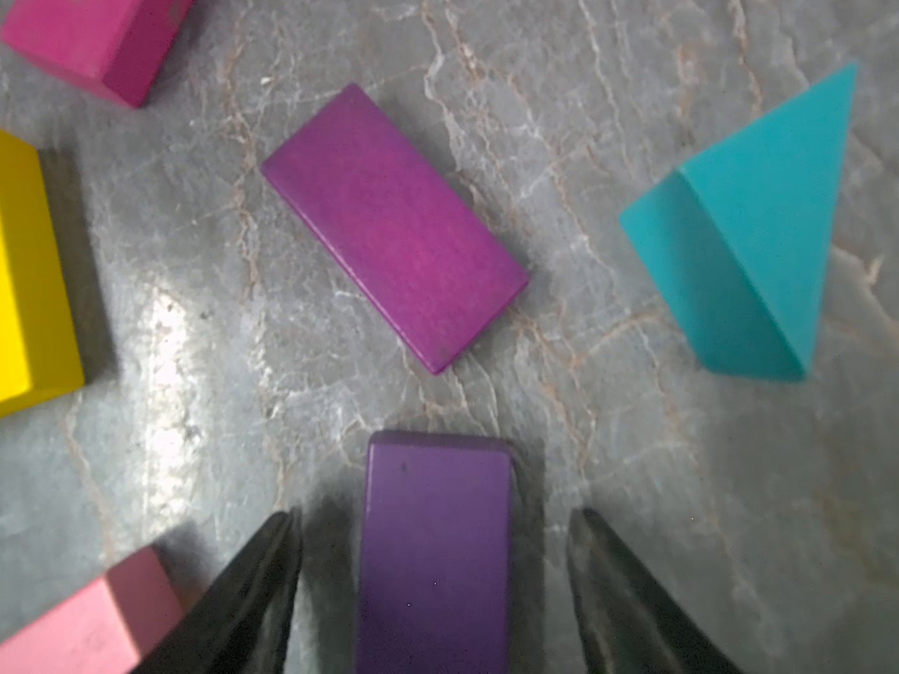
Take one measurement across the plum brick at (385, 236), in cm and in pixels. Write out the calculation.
Actual size ≈ 2.8 cm
Edges: (346, 271), (447, 183)
Apparent size = √((447 - 346)² + (271 - 183)²) = 134 px
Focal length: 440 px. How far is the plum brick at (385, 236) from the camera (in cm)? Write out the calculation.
Distance = focal length · actual size / apparent size = 440 · 2.8 / 134 = 9.2 cm
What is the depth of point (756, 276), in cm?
7.7
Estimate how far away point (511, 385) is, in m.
0.104
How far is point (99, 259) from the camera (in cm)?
11.0
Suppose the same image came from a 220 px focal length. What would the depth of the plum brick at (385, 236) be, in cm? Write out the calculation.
Distance = focal length · actual size / apparent size = 220 · 2.8 / 134 = 4.6 cm
